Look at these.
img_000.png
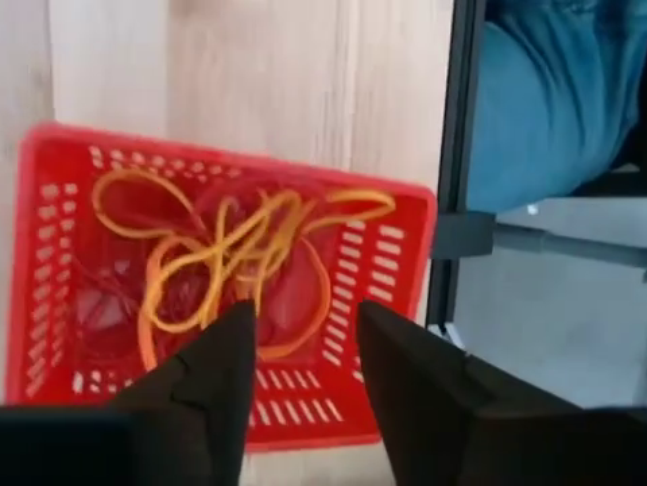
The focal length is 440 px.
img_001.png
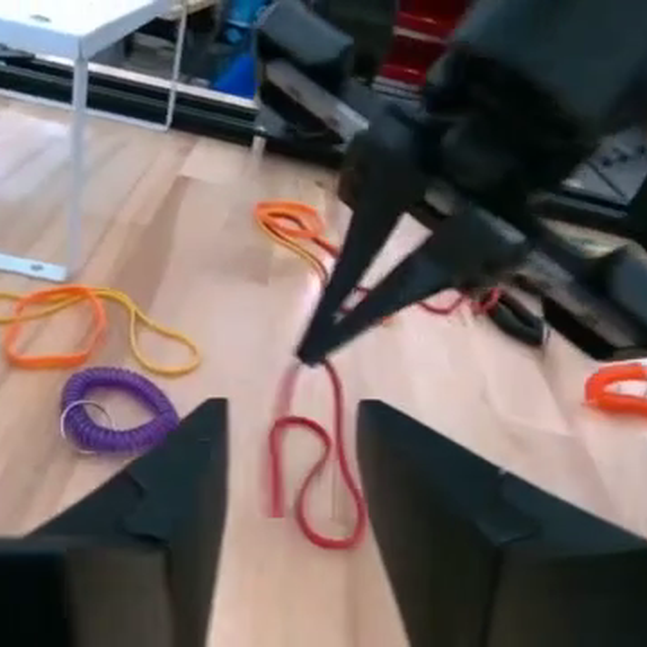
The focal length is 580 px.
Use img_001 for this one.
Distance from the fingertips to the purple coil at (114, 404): 17.8 cm.
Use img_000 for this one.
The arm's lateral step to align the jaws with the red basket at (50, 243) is 8.7 cm left.
